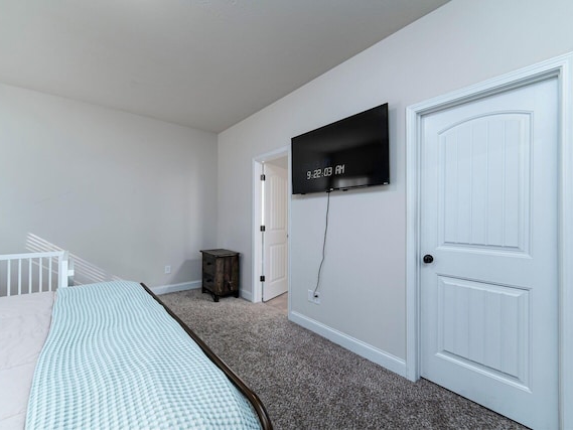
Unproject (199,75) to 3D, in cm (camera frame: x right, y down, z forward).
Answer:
(-86, -137, 251)

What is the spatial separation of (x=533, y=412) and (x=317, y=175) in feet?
6.89

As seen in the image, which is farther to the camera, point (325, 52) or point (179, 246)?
point (179, 246)

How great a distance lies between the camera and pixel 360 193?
2.26 metres

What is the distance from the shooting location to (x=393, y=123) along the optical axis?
6.66 feet

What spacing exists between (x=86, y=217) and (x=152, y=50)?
2231 mm

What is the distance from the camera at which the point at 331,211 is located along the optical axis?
2.51m

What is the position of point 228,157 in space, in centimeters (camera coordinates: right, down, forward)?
(-93, -91, 406)

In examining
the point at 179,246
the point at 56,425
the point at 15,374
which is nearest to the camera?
the point at 56,425

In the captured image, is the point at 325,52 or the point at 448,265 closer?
the point at 448,265

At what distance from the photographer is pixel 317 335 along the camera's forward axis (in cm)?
257

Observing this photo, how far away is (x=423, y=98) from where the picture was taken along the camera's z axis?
1.87 meters

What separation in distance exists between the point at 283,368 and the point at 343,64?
2619mm

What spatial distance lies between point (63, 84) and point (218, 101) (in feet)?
5.20

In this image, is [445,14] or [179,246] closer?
[445,14]

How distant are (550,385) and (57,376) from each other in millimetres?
2289

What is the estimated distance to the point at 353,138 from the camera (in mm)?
2208

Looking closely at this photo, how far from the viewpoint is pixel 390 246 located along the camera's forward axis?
2.03 meters

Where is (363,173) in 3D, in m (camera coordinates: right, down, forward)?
(0.62, -0.34, 2.15)

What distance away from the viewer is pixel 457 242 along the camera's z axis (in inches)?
69.7

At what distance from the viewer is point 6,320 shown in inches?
52.6

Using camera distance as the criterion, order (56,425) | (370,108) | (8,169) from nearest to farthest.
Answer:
(56,425) < (370,108) < (8,169)

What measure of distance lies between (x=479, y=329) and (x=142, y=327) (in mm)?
1980
